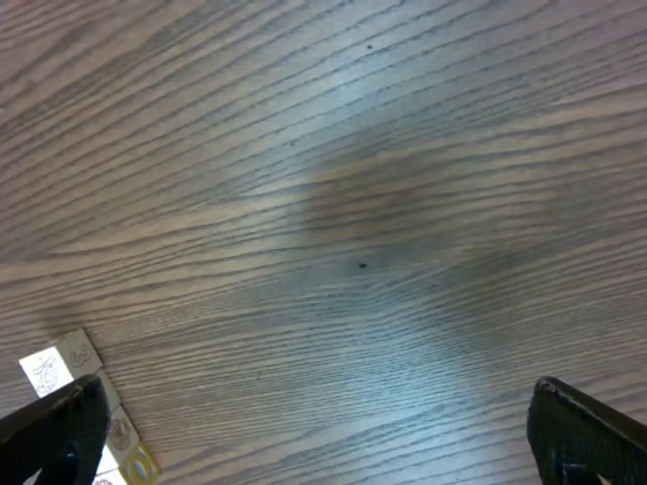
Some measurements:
Question: Estimate how far from the lens pixel (551, 256) is.
Answer: 9.8 inches.

Question: Now find how far pixel (254, 181) is from pixel (437, 43).
Answer: 4.9 inches.

Question: Guess how far pixel (437, 43) is from the lens.
Answer: 9.0 inches.

Question: What distance separates pixel (254, 181) from the camera?
Answer: 10.1 inches.

Question: Work out how far pixel (237, 70) is from the camera's viewpoint.
Answer: 9.6 inches.

Question: Say the depth of pixel (297, 291).
Answer: 10.7 inches.

Question: Could you estimate how far pixel (278, 272) is from the camera?
Answer: 10.6 inches.

